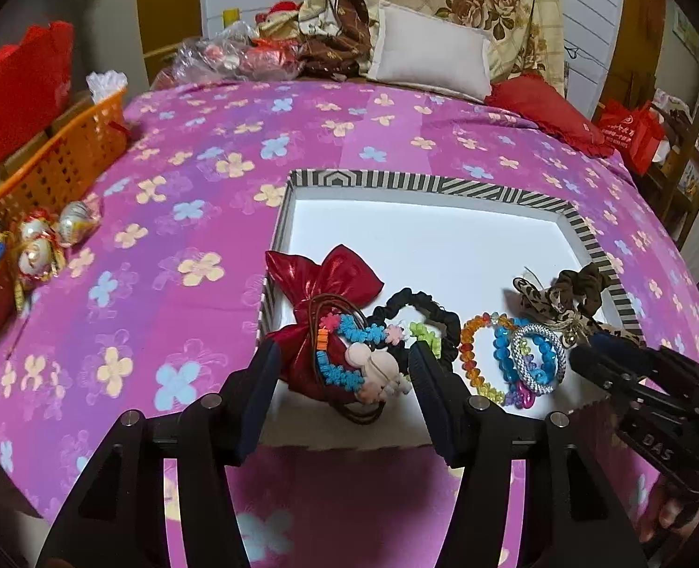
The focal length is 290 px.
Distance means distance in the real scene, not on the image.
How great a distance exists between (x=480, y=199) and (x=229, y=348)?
0.906 feet

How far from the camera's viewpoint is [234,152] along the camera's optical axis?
308mm

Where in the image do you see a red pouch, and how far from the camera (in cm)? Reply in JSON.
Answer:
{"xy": [319, 291], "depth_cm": 18.7}

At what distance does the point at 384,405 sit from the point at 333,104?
509mm

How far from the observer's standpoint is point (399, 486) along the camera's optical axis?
0.14m

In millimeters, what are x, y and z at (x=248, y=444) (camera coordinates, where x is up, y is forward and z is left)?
(-46, 70, 29)

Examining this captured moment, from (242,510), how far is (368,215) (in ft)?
0.85

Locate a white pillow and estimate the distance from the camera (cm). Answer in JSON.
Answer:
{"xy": [431, 57], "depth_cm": 66.6}

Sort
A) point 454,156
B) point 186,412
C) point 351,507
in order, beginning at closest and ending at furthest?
point 186,412 → point 351,507 → point 454,156

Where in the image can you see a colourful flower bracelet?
(352, 333)

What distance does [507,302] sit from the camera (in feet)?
0.72

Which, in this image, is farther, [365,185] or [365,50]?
[365,50]

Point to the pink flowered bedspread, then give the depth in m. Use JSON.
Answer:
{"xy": [207, 160], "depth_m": 0.299}

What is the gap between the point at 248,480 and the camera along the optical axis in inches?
5.26

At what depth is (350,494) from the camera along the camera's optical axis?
0.441 feet

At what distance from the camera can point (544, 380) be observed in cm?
16.5

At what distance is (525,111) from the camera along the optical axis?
1.922 ft

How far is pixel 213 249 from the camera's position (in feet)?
0.78

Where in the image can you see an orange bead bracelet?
[469,347]

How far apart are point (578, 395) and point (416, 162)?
326 millimetres

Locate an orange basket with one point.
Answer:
[62,160]

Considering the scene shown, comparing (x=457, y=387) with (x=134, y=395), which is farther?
(x=134, y=395)

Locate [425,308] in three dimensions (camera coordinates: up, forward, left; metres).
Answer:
(-0.017, 0.198, -0.054)
